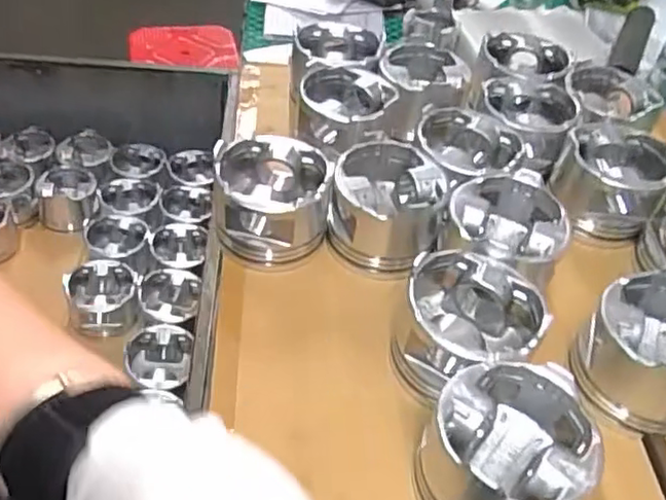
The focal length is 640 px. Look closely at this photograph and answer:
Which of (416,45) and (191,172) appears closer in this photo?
(416,45)

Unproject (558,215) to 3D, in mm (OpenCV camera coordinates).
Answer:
(199, -30, 578)

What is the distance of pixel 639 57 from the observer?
1.177 m

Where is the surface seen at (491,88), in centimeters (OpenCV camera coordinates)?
(17.3, -17.6, 71.4)

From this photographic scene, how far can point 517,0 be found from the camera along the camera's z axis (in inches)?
50.76

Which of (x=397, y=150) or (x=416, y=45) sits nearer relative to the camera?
(x=397, y=150)

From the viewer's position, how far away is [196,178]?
118.0 centimetres

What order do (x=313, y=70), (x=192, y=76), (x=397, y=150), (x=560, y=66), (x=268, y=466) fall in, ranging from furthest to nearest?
(x=192, y=76)
(x=560, y=66)
(x=313, y=70)
(x=397, y=150)
(x=268, y=466)

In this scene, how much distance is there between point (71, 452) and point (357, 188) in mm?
382

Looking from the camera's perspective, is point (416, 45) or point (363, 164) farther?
point (416, 45)

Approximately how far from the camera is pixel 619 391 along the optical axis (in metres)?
0.490

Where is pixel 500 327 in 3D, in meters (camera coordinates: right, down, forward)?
(0.131, 0.061, 0.512)

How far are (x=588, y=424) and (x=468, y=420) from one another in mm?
76

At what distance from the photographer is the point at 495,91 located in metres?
0.718

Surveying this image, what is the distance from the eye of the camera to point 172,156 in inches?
47.46

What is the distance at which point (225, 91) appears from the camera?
118.9 centimetres

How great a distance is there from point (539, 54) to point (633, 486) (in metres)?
0.515

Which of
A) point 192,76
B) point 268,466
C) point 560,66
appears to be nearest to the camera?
point 268,466

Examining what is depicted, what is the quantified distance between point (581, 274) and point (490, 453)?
279mm

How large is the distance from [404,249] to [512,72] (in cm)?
29.6

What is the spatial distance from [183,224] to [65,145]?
1.112 feet

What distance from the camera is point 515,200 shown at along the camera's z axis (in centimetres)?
59.7

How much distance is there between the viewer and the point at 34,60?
1161 mm
